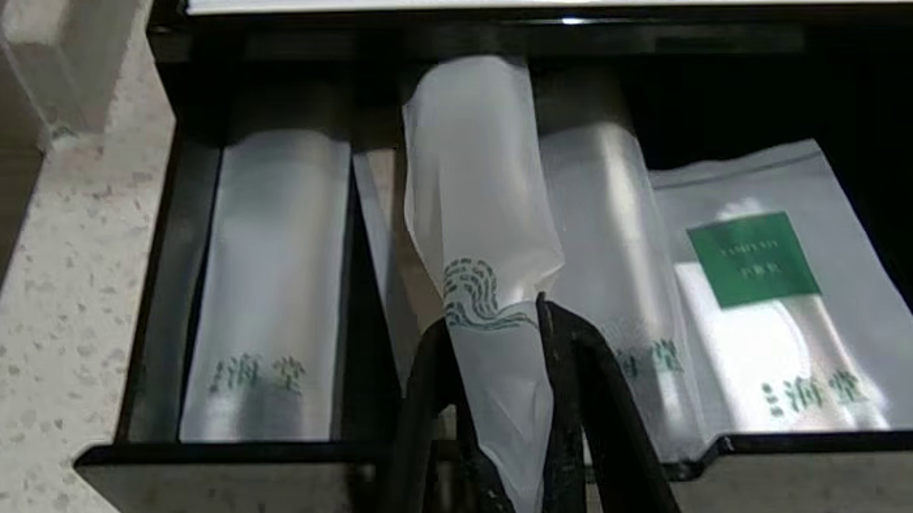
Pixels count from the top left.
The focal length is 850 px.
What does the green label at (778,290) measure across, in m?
It measures about 0.028 meters.
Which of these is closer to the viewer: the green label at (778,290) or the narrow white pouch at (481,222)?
the narrow white pouch
